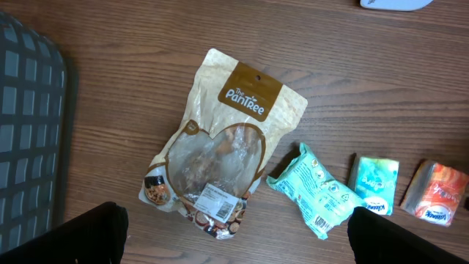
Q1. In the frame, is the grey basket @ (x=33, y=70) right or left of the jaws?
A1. Left

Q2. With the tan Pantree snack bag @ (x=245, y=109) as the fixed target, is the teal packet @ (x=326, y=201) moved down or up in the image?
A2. Up

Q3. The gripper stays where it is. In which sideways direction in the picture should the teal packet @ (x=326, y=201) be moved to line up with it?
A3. Left

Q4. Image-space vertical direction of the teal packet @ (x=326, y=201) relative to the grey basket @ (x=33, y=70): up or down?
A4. Down

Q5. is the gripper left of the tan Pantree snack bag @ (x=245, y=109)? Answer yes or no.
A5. Yes

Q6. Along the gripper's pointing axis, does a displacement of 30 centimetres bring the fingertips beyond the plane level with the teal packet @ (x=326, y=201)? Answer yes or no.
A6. Yes

